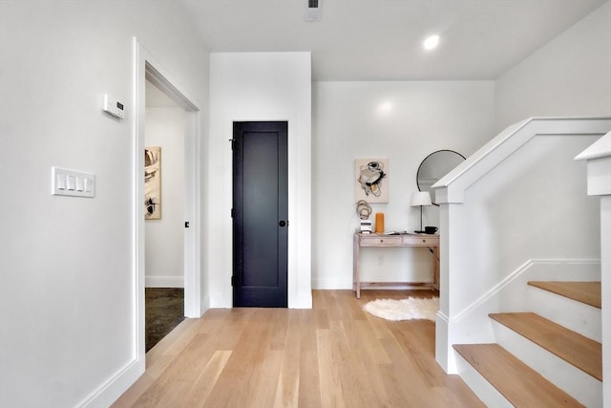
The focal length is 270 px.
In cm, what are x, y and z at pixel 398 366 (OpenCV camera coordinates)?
(65, 113, 190)

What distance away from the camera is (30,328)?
42.8 inches

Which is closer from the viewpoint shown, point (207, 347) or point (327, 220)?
point (207, 347)

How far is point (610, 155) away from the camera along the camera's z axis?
35.0 inches

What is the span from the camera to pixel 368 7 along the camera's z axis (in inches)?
95.7

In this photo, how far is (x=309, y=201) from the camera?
3076 mm

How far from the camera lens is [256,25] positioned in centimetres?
267

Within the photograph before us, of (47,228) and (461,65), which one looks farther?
(461,65)

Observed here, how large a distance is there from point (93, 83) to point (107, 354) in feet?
4.83

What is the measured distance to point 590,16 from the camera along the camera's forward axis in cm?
258

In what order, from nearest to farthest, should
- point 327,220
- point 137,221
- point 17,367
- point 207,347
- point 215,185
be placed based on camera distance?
point 17,367 → point 137,221 → point 207,347 → point 215,185 → point 327,220

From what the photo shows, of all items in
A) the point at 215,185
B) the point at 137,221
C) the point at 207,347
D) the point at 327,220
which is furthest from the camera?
the point at 327,220

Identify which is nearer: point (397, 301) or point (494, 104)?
point (397, 301)

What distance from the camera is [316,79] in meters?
3.85

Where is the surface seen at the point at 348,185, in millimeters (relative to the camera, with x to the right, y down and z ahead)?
(620, -259, 3883)

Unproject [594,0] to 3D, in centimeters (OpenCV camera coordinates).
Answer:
(255, -179, 240)

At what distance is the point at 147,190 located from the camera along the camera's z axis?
4.09 m

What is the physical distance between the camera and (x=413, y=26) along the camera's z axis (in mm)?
2707

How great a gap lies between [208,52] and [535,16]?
11.0ft

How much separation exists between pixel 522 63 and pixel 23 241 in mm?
4868

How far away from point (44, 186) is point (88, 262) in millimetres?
441

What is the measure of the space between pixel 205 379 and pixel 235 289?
1355 millimetres

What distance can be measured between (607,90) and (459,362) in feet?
9.27
